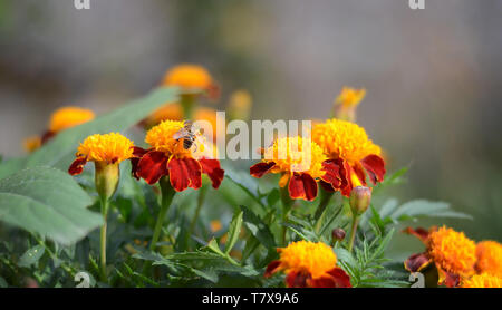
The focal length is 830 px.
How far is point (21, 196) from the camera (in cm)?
38.7
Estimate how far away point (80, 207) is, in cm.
37.5
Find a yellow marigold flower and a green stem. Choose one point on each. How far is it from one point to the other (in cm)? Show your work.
Yellow marigold flower: at (309, 265), depth: about 37.4 cm
Green stem: at (104, 240), depth: about 42.4 cm
Gap in the image plane: about 10.1 cm
Depth gap = 42.4 - 37.4 = 5.0 cm
Total distance = sqrt(gap in the image plane^2 + depth gap^2) = sqrt(10.1^2 + 5.0^2) = 11.3 cm
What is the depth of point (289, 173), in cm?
41.3
